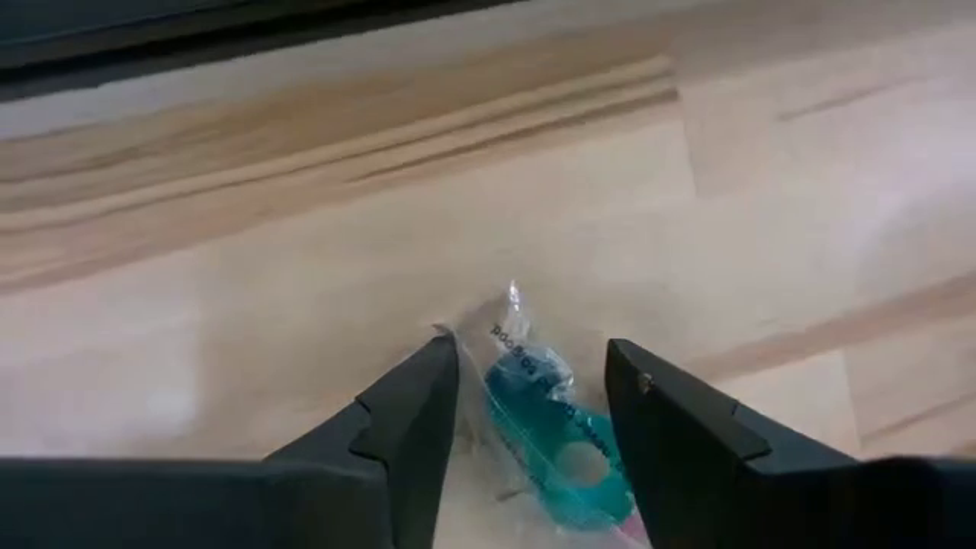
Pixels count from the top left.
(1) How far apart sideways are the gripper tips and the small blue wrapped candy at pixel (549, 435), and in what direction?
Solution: right: 0.2 cm
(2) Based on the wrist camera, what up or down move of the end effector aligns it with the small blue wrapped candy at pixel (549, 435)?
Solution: down: 1.0 cm
